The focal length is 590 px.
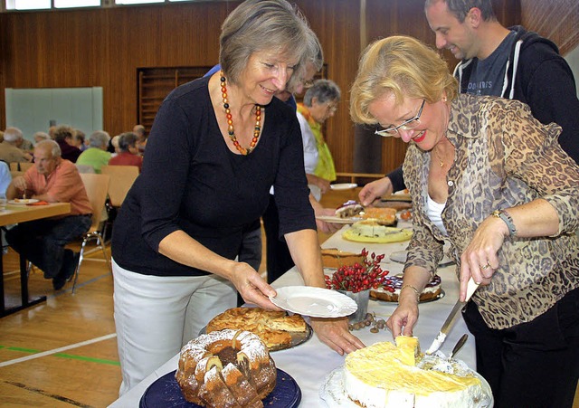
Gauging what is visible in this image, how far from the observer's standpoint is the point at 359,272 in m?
1.56

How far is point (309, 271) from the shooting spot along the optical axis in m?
1.64

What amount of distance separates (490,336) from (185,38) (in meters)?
10.8

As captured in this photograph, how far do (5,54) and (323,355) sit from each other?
13.3 m

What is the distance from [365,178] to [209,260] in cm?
922

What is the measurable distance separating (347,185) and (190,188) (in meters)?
2.42

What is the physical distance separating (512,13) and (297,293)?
9.65 metres

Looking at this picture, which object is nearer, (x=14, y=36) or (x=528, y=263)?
(x=528, y=263)

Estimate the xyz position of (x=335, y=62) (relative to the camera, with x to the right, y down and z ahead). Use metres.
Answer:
(0.84, -2.58, 10.81)

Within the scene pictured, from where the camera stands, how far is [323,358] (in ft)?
4.38

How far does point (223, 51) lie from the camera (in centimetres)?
149

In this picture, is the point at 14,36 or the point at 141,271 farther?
the point at 14,36

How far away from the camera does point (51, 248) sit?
473 cm

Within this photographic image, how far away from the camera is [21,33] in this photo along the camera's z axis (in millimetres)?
12461

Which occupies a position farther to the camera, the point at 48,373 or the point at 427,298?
the point at 48,373

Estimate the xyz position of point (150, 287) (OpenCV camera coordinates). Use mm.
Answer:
(-383, 229, 1628)

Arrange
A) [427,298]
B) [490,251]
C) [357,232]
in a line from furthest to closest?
[357,232]
[427,298]
[490,251]

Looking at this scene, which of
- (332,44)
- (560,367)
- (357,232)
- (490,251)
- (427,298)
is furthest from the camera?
(332,44)

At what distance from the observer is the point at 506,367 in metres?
1.43

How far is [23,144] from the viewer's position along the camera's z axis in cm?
864

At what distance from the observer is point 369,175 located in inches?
400

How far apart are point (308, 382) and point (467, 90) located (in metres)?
1.38

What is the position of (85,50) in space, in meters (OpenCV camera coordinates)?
(-4.18, -3.15, 12.11)
